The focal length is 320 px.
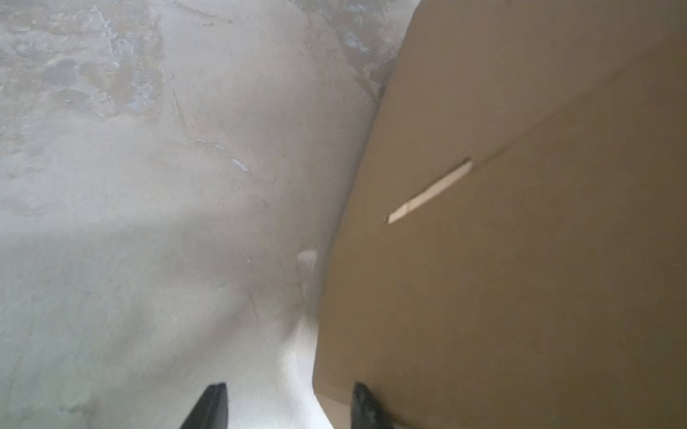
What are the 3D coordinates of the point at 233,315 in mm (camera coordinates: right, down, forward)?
(-52, 44, 141)

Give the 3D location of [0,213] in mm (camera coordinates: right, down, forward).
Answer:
(-131, 0, 102)

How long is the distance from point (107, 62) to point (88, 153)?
0.155 ft

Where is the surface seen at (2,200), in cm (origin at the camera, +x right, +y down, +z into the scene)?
(-13.2, -0.5, 10.3)

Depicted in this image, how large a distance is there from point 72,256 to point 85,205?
0.069ft

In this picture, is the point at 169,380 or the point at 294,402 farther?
the point at 294,402

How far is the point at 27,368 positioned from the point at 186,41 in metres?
0.161

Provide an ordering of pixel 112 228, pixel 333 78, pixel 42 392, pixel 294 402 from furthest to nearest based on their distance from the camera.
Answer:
pixel 333 78, pixel 294 402, pixel 112 228, pixel 42 392

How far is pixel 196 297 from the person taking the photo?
0.135 m

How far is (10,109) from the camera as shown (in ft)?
0.367

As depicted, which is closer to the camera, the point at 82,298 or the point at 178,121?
the point at 82,298

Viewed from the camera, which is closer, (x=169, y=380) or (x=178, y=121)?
(x=169, y=380)

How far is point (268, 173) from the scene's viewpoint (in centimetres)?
17.3

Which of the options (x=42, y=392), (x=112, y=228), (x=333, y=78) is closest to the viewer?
(x=42, y=392)

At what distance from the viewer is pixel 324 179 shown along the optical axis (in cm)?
19.4

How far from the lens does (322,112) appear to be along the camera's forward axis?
209 millimetres

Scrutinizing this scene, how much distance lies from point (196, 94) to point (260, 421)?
0.154 m

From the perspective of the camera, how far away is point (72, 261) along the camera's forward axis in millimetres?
111

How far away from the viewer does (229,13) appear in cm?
19.0

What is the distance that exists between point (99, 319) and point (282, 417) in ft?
0.288

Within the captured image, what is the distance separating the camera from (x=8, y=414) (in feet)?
0.294

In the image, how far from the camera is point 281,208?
0.563 ft

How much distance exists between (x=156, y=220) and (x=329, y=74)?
0.483ft
